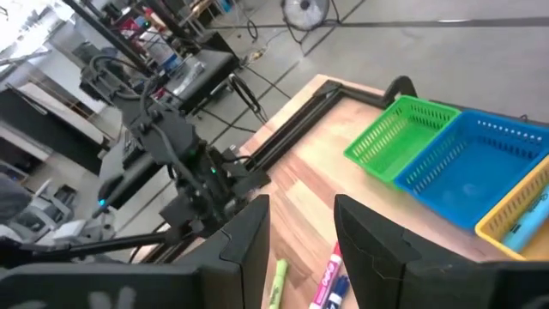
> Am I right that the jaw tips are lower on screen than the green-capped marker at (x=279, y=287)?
No.
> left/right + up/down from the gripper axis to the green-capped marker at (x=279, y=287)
Left 6 millimetres and down 296 millimetres.
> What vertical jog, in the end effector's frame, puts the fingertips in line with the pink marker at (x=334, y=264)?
Down 238 millimetres.
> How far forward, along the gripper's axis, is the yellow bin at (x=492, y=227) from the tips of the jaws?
Roughly 160 millimetres.
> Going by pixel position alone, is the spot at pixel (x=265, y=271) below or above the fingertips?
Below.
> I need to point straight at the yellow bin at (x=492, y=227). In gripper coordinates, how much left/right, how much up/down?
Right 227 millimetres and down 124 millimetres.
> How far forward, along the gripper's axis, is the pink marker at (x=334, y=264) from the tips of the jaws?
Roughly 231 millimetres.
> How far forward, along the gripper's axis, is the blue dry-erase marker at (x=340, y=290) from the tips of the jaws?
Roughly 197 millimetres.
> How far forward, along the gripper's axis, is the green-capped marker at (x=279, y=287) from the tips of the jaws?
Roughly 245 millimetres.
